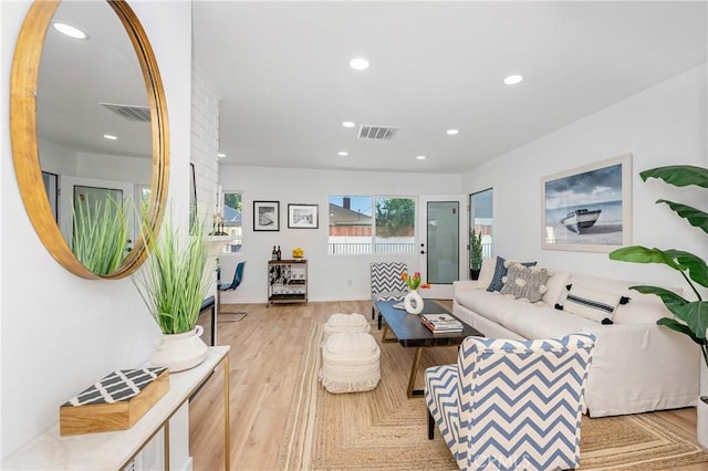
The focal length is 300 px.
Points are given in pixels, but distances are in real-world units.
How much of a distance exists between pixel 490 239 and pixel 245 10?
519 cm

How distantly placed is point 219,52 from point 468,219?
4948 millimetres

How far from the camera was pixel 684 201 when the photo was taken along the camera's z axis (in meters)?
2.33

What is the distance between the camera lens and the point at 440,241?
591cm

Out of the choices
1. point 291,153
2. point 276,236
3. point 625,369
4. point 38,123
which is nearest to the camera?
point 38,123

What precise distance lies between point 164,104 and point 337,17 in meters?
1.06

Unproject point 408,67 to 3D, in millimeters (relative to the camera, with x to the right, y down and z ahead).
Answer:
(404, -1238, 2221)

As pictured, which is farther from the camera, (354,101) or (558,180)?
(558,180)

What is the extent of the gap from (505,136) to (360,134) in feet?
6.01

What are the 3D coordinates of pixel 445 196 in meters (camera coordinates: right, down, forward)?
(1.76, -0.76, 5.78)

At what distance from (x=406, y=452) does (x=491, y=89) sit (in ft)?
9.03

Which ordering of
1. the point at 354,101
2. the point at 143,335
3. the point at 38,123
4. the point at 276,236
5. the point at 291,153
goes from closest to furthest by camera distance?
the point at 38,123
the point at 143,335
the point at 354,101
the point at 291,153
the point at 276,236

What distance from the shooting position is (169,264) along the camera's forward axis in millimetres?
1116

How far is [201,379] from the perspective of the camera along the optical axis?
1.10 meters

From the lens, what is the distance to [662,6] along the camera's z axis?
1.64 m

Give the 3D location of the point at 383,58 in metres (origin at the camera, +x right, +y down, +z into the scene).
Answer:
(0.20, -1.24, 2.09)

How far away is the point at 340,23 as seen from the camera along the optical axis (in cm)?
175

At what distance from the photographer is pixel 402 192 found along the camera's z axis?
6027 millimetres

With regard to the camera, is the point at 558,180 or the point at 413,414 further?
the point at 558,180

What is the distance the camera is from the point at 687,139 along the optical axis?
2.30 metres

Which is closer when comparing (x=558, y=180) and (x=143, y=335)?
(x=143, y=335)

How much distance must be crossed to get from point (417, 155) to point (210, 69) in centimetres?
322

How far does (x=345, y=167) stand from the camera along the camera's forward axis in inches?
219
